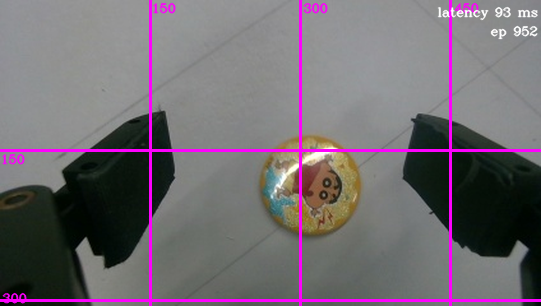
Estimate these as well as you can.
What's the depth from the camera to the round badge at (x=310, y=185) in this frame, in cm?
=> 12 centimeters
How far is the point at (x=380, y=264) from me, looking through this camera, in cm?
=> 12 centimeters
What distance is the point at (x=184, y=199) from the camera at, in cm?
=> 13 centimeters
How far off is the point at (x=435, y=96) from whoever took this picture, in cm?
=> 13 centimeters
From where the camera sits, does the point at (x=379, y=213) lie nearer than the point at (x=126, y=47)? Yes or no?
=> yes
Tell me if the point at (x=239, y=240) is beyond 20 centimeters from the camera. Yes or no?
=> no
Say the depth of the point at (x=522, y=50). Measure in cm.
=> 14 centimeters
